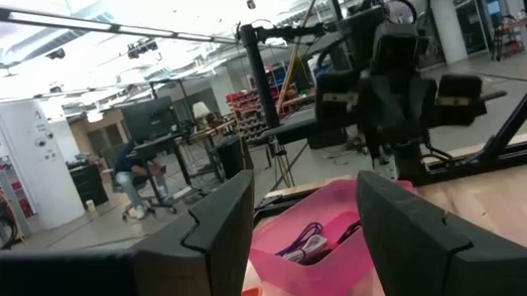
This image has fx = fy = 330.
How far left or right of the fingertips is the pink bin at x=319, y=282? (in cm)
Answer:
right 4.4 cm
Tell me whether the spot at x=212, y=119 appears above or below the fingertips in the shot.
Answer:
above
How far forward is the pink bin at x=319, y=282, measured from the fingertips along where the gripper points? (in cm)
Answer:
23.2 cm
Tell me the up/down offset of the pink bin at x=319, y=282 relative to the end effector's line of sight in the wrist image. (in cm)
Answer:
down 27.9 cm
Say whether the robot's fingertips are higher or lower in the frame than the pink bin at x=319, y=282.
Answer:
higher
